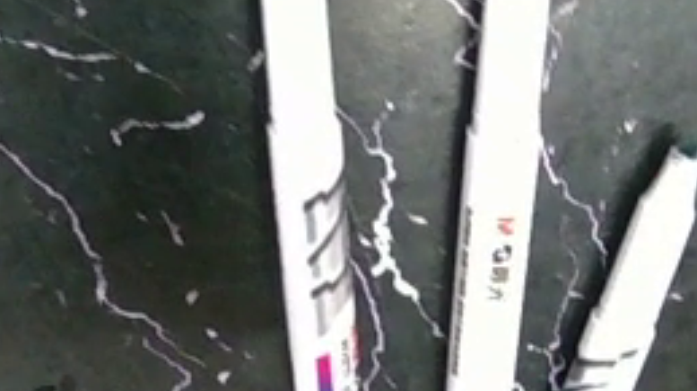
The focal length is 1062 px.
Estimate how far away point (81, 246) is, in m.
0.160
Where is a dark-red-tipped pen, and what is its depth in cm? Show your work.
Location: (498, 198)
Opposite edges: (458, 195), (533, 202)
Span in pixels = √((533 − 458)² + (202 − 195)²) = 75 px
Physical span ≈ 1.0 cm
Depth = focal length × physical span / span in pixels = 1062 × 1.0 / 75 = 14.2 cm
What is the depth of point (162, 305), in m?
0.166
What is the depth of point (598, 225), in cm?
16.1
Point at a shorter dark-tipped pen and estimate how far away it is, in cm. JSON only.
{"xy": [611, 332], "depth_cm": 16.3}
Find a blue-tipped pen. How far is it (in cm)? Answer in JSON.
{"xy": [302, 198], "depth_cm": 14.6}
